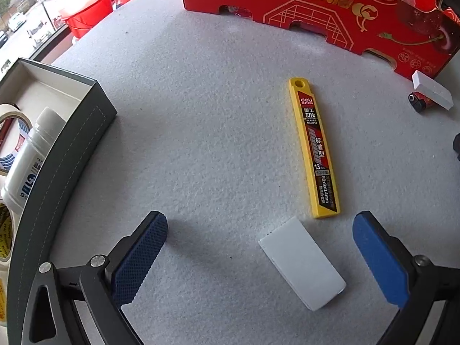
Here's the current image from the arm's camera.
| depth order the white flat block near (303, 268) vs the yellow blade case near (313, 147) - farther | yellow blade case |
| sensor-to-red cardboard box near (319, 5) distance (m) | 0.161 |
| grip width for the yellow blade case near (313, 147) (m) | 0.017 |
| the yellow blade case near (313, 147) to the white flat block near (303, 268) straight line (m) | 0.069 |
